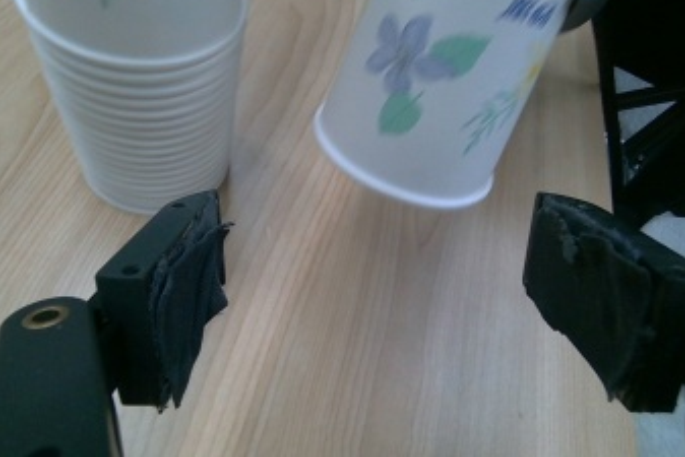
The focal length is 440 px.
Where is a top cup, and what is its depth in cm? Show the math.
Location: (139, 19)
Edges: (27, 20), (238, 20)
Size in pixels = 238 - 27 = 211 px
Physical size ≈ 6.4 cm
Depth = focal length · physical size / size in pixels = 440 · 6.4 / 211 = 13.3 cm
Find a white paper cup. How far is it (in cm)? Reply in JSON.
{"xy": [458, 25], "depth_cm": 10.7}
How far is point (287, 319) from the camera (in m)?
0.20
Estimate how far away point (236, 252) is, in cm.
21.3
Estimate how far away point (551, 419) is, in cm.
21.1
